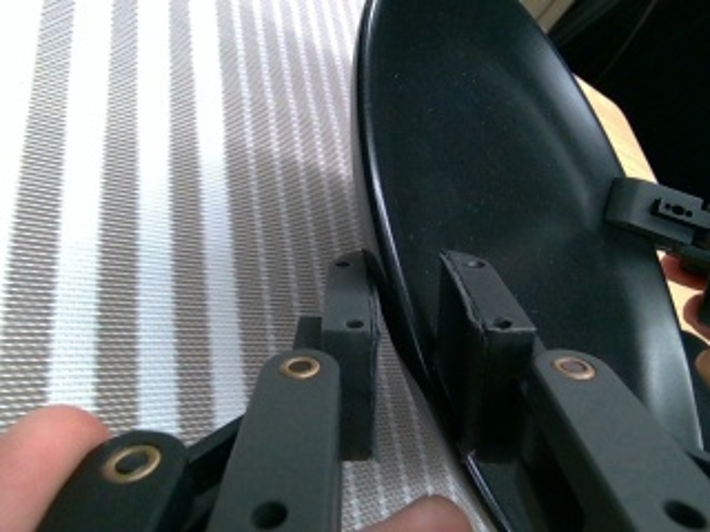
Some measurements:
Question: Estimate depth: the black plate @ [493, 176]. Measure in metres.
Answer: roughly 0.194 metres

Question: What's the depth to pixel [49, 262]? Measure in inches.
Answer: roughly 5.5 inches

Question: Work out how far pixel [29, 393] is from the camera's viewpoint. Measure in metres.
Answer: roughly 0.125 metres

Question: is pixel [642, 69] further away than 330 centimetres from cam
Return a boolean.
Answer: false

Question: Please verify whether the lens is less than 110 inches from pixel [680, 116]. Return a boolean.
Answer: true

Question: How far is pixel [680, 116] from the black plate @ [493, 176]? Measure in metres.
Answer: roughly 1.413 metres

